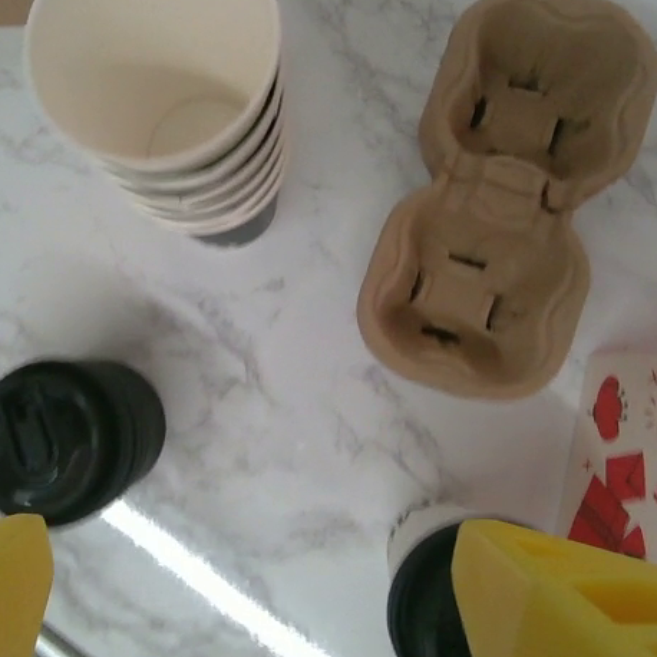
Compared with the jaws, the coffee at <422, 597> is further to the right in the image.
Given the location of the brown pulp carrier at <508, 194>, the move that brings the coffee at <422, 597> there in camera terms is 59 mm to the right, 183 mm up and 49 mm forward.
